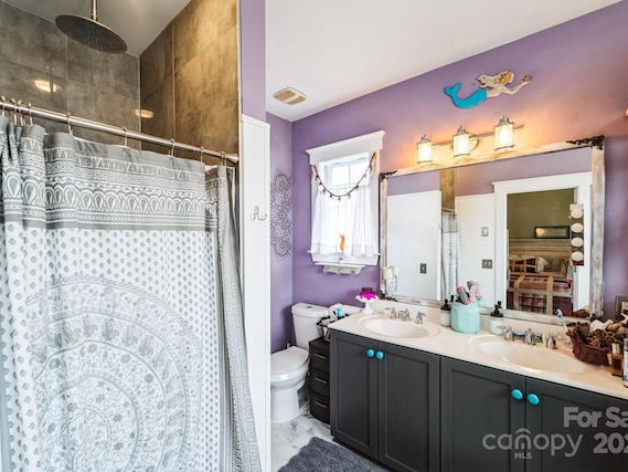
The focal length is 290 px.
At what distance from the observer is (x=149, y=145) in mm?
1934

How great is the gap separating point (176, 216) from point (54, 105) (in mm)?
1371

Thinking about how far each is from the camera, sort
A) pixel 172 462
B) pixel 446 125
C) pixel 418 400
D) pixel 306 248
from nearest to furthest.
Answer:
pixel 172 462
pixel 418 400
pixel 446 125
pixel 306 248

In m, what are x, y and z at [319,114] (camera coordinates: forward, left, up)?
(2.78, -0.06, 1.17)

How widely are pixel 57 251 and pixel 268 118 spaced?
91.8 inches

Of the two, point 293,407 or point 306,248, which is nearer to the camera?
point 293,407

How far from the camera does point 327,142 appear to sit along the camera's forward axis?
272cm

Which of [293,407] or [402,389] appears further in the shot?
[293,407]

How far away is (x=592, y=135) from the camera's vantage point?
5.03 ft

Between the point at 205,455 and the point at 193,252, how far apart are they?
0.79 meters

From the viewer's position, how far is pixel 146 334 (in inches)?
38.9

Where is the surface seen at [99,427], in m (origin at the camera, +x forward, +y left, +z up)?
(0.90, 0.65, -0.58)

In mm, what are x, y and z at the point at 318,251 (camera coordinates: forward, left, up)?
(2740, -49, -148)

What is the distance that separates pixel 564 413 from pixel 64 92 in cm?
307

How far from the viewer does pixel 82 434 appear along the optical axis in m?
0.86

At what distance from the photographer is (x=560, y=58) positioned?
5.26ft

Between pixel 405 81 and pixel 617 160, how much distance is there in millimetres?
1411

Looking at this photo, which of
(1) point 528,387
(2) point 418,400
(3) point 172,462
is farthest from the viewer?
(2) point 418,400

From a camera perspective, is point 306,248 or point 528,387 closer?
point 528,387

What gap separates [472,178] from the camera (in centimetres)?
192

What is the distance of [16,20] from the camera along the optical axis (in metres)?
1.60

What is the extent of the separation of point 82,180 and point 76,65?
1.48 metres

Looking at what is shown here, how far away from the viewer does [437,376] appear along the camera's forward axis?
1.52m
